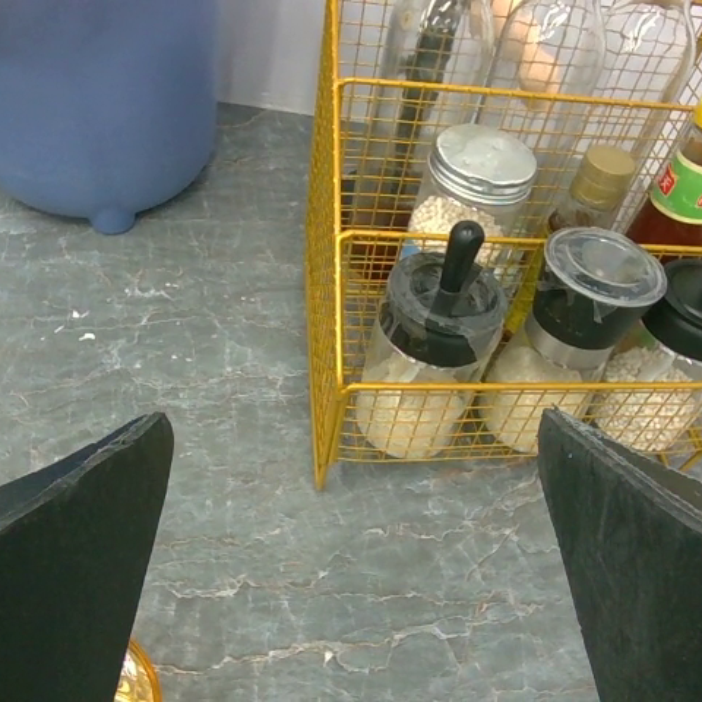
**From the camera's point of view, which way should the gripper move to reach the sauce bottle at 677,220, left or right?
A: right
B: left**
A

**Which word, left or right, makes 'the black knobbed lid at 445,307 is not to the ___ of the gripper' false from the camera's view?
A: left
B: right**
B

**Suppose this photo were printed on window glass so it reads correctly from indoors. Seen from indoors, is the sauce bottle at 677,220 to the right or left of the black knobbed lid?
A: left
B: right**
B

